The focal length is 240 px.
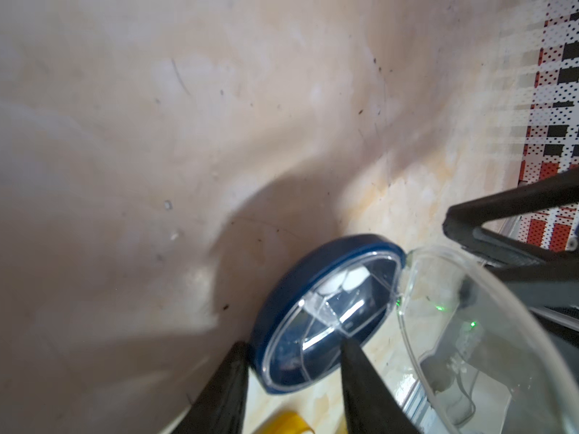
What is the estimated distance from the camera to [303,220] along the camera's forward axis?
10.3cm

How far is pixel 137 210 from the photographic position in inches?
2.52

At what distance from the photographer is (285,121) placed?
0.280 ft

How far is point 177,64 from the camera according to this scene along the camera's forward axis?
2.42 inches

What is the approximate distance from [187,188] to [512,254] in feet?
0.478

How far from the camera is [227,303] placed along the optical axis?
89 millimetres

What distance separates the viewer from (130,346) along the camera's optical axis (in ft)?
0.233

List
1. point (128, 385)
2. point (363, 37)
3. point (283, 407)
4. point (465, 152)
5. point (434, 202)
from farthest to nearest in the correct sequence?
point (465, 152) > point (434, 202) > point (283, 407) > point (363, 37) > point (128, 385)

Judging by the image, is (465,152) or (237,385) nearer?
(237,385)

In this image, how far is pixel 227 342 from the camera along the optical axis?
93mm

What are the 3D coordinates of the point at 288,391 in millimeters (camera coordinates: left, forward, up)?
(0, 100, -66)

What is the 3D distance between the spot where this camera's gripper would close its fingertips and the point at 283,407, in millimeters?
49

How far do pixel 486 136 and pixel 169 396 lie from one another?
31.4cm

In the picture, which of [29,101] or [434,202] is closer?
[29,101]

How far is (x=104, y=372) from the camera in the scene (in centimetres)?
6.8

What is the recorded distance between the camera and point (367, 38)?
4.04 inches

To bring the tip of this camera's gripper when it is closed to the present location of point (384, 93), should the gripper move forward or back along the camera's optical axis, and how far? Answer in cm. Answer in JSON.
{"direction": "forward", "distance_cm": 2.3}

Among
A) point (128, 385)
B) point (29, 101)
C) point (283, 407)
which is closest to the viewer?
point (29, 101)

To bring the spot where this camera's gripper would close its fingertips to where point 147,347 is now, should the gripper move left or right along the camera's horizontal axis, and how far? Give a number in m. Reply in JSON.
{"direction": "left", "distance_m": 0.044}

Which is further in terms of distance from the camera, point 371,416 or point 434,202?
point 434,202

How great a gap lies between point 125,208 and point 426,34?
165mm

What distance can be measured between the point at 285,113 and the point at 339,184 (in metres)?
0.042

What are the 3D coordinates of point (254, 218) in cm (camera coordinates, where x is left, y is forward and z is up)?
(1.2, 8.7, 0.0)

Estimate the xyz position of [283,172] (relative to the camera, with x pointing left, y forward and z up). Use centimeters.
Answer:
(0.2, 9.0, 1.5)

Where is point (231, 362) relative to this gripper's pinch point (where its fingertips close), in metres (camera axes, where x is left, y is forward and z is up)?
(0.021, -0.015, 0.005)

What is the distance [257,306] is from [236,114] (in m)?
0.068

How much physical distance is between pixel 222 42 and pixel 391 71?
89mm
